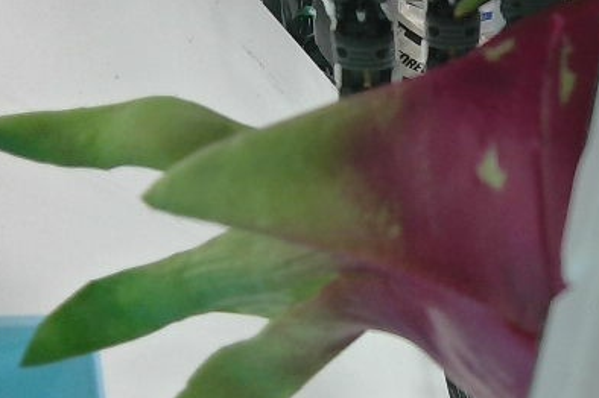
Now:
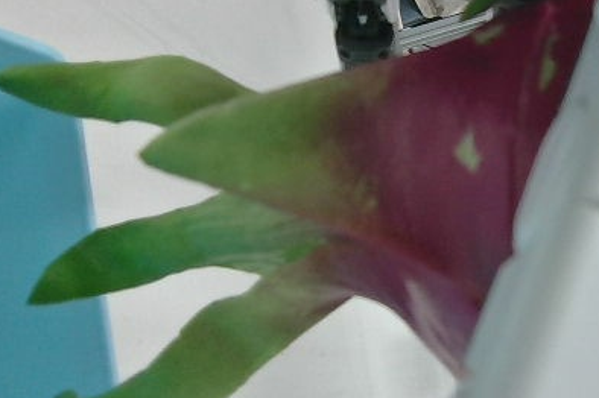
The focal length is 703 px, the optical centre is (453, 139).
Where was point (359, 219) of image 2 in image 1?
moved
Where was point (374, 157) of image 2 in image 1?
moved
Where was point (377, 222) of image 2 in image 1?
moved
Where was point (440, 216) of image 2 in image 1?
moved
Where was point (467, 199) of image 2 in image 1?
moved
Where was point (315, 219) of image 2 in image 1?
moved
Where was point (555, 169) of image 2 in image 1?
moved
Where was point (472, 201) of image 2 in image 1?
moved
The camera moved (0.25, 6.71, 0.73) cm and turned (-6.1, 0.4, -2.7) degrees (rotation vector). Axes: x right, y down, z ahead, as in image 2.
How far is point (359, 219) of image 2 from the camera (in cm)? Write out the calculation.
In image 1: it moved, so can't triangulate
Depth ~ 10.8 cm
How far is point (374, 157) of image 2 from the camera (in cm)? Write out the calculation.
In image 1: it moved, so can't triangulate
Depth ~ 10.8 cm
